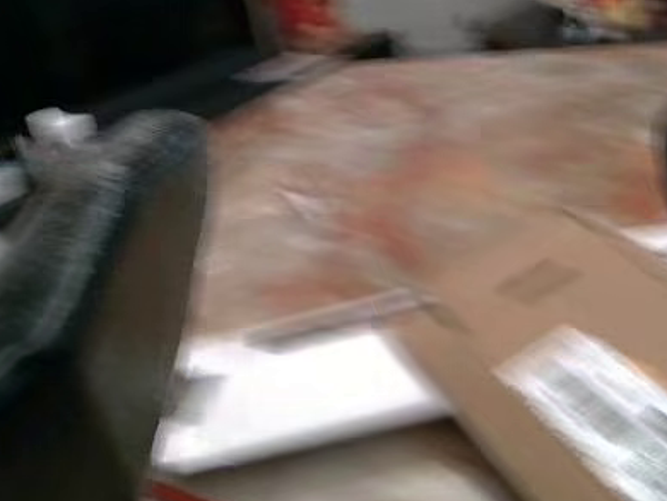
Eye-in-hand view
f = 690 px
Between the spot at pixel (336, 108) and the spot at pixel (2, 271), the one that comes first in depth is the spot at pixel (2, 271).
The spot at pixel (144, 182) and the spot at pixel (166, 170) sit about 6 mm from each other.
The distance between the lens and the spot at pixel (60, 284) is 61 mm.
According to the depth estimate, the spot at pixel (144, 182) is 74 mm from the camera.
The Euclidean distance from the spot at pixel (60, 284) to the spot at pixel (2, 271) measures 6 mm.
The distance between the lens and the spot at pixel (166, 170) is 79 mm.
